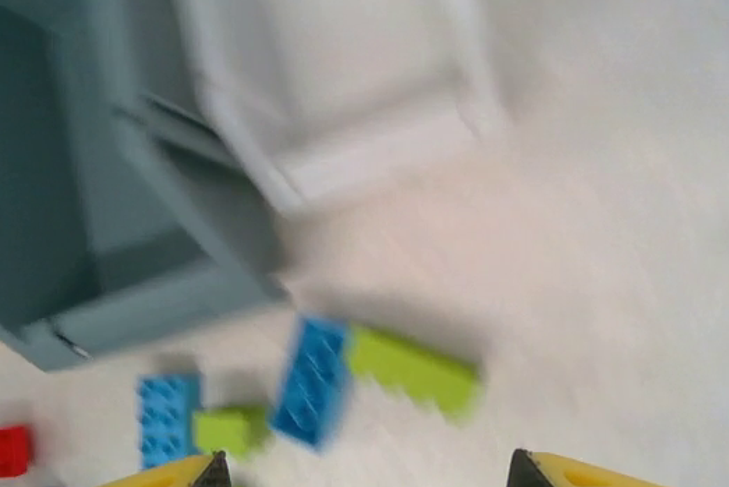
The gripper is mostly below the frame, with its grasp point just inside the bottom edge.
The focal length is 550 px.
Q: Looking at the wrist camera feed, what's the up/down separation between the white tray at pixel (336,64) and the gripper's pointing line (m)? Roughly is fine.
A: Nudge it 0.04 m up.
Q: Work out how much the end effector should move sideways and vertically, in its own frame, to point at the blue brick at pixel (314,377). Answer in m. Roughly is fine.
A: In the gripper's own frame, pointing the fingers straight at the blue brick at pixel (314,377) calls for a shift of 0.03 m left and 0.10 m down.
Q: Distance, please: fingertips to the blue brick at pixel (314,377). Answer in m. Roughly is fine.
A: The blue brick at pixel (314,377) is 0.19 m away.
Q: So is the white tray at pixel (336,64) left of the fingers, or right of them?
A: That's left.
